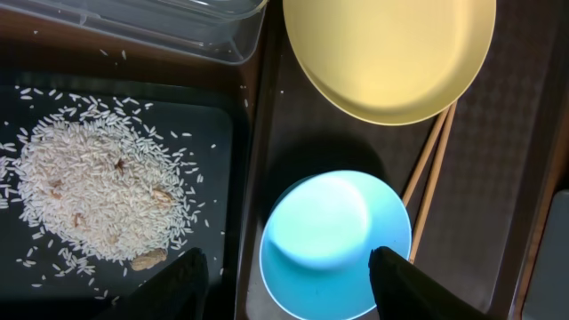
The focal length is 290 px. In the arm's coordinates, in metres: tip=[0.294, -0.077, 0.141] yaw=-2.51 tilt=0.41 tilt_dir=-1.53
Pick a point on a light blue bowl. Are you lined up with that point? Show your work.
Light blue bowl: pixel (339, 217)
Spot straight below the gripper: (243, 181)
Error right in the image: about 0.084 m
Error up in the image: about -0.037 m
Image right, in the arm's axes = (cos(yaw), sin(yaw)) = (cos(-2.51), sin(-2.51)) = (-0.807, -0.590)
Image up, in the arm's axes = (-sin(yaw), cos(yaw)) = (0.590, -0.807)
Move = error right * image right + error up * image up = 0.084 * (-0.807, -0.590) + (-0.037) * (0.590, -0.807) = (-0.090, -0.020) m
Target = tip + move = (0.294, -0.077) + (-0.090, -0.020) = (0.204, -0.097) m
Length of the move = sqrt((-0.090)^2 + (-0.020)^2) = 0.092 m
Lined up (within 0.02 m)? 0.092 >= 0.02, so no
